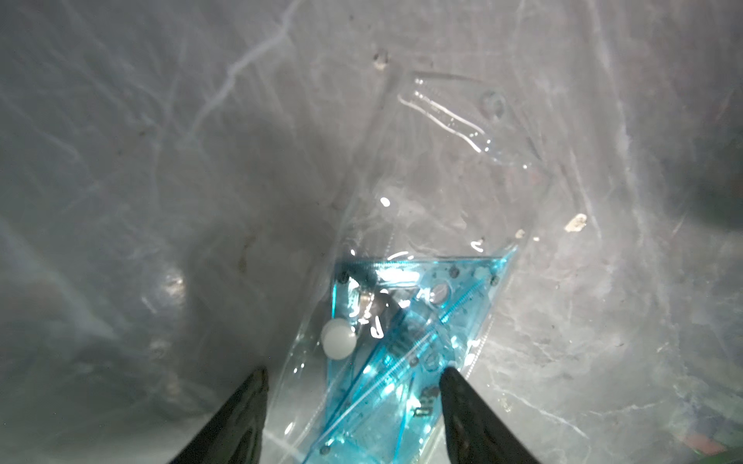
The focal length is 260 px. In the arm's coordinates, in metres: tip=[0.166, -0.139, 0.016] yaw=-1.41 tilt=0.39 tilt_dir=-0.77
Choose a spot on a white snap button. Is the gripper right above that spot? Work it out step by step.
White snap button: pixel (339, 338)
Spot straight below the gripper: (352, 363)
Offset right in the picture ≈ -0.006 m
Offset up in the picture ≈ 0.013 m
Picture right, in the arm's axes = (cos(yaw), sin(yaw)) = (cos(-1.41), sin(-1.41)) = (0.160, -0.987)
Picture up, in the arm's axes = (-sin(yaw), cos(yaw)) = (0.987, 0.160)
Move = offset right × picture right + offset up × picture up = -0.006 × (0.160, -0.987) + 0.013 × (0.987, 0.160) = (0.012, 0.008) m
Goal = tip + move = (0.166, -0.139) + (0.012, 0.008) = (0.178, -0.131) m
Distance to move = √(0.012² + 0.008²) = 0.014 m
Lined up (within 0.02 m)? 0.014 < 0.02, so yes
